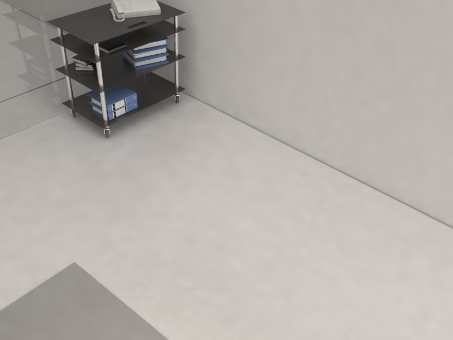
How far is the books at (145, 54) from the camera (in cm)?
422.7
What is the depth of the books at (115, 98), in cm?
419.8
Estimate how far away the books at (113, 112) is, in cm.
424.6
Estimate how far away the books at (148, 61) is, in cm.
427.6
